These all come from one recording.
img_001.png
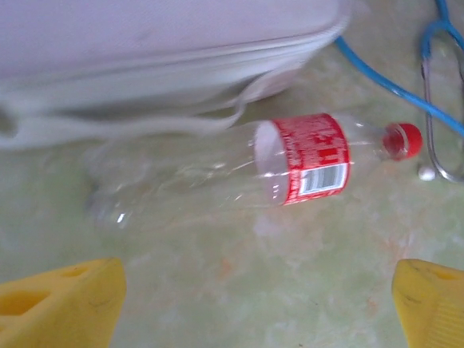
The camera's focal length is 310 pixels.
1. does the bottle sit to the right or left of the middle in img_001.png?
left
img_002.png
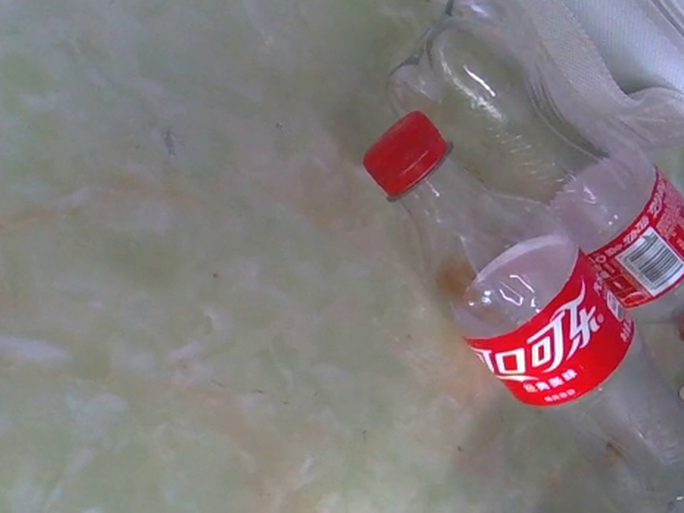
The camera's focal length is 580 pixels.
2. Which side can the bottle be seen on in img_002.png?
right
